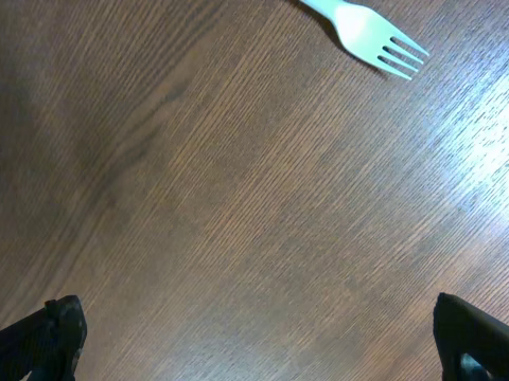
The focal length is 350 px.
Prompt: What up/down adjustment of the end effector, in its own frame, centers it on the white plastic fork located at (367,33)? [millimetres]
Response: It's 71 mm up in the gripper's frame.

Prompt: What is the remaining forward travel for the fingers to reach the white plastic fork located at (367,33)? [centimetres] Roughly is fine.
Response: 15 cm.

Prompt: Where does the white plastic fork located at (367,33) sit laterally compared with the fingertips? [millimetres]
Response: Just about 69 mm to the right.

